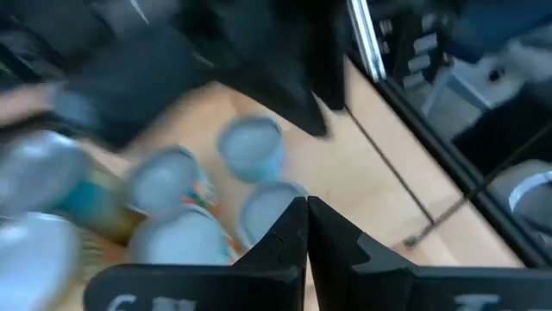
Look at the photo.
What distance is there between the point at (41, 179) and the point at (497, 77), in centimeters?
It comes to 181.4 centimeters.
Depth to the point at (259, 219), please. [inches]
8.7 inches.
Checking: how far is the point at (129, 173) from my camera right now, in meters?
0.236 meters or so.
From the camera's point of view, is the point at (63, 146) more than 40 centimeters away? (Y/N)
N
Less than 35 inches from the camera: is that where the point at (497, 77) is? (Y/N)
N
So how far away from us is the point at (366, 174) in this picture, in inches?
Estimated at 10.5 inches.
